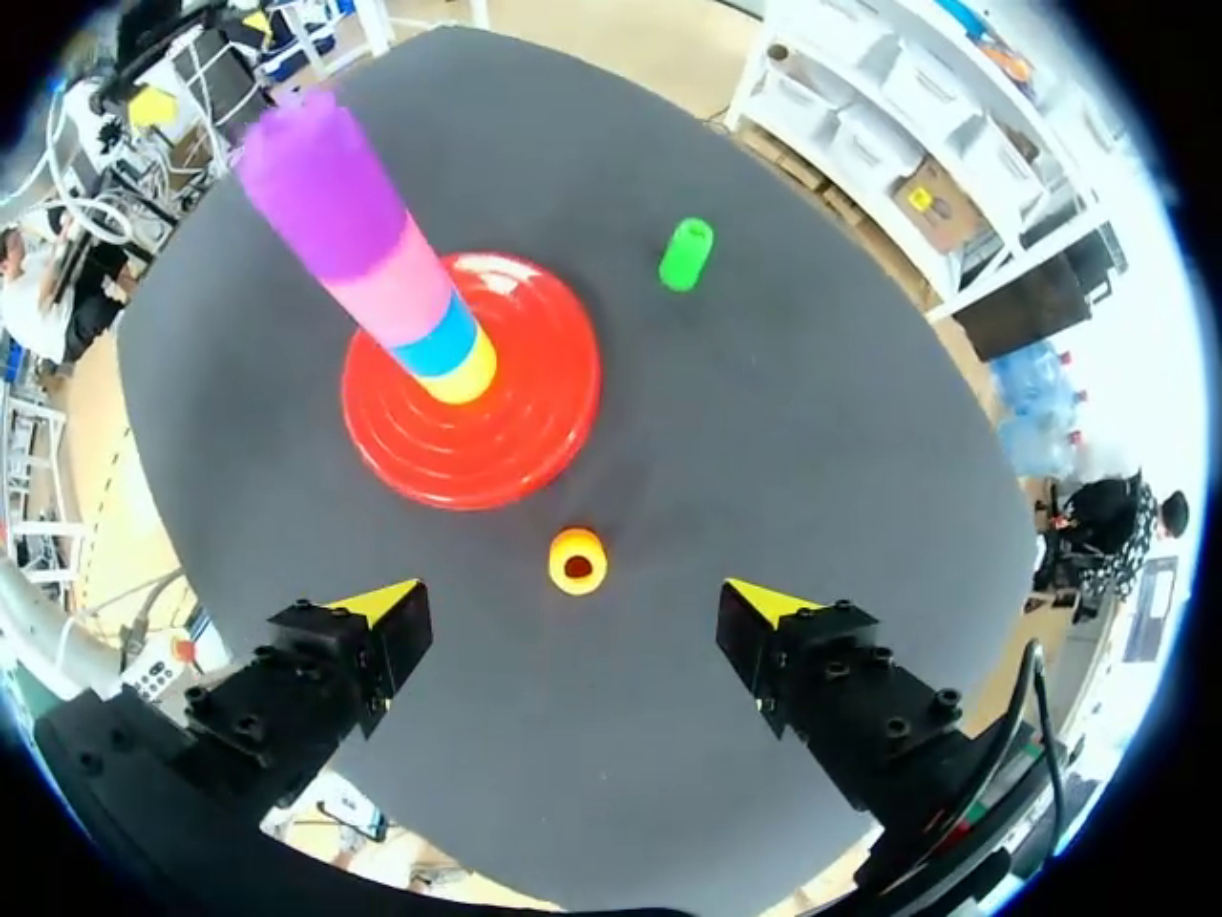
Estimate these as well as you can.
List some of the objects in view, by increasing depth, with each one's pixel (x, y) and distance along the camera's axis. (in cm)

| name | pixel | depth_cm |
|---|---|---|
| stacked colorful cup tower | [390, 237] | 10.1 |
| orange ring | [577, 564] | 19.8 |
| red round plate | [539, 409] | 22.9 |
| green cylinder | [680, 268] | 24.6 |
| cardboard box | [797, 167] | 106.4 |
| cardboard box | [760, 142] | 108.7 |

